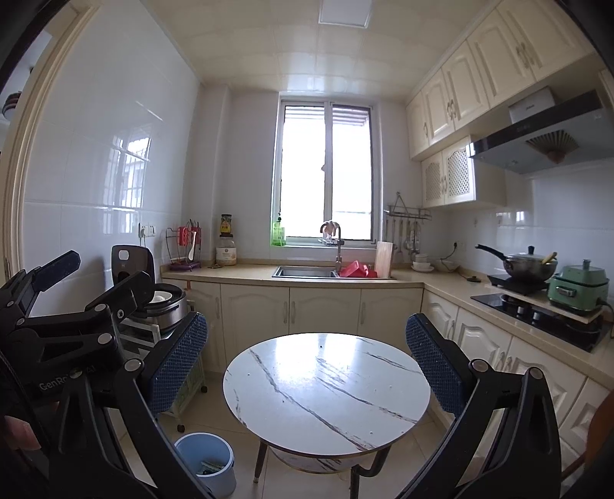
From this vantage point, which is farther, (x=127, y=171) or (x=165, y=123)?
(x=165, y=123)

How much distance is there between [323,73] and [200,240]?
1.632m

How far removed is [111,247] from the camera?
0.856m

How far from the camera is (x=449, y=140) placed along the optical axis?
4.014 feet

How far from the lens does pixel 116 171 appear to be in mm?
849

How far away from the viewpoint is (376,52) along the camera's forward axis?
1.213 m

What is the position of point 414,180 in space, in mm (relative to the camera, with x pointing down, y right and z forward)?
(-567, 929, 1797)

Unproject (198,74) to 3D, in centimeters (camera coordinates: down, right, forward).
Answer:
(-146.7, -89.1, 146.9)

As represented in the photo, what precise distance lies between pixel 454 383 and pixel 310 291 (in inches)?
49.60

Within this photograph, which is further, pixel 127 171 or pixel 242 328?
pixel 242 328

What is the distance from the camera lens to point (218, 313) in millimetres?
1311

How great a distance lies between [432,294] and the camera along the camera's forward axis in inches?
47.68

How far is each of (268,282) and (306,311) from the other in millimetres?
270

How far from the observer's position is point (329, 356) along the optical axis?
2.170 feet

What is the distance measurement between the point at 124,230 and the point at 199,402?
1054mm

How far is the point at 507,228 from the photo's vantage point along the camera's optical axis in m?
1.117

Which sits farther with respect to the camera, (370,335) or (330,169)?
(330,169)
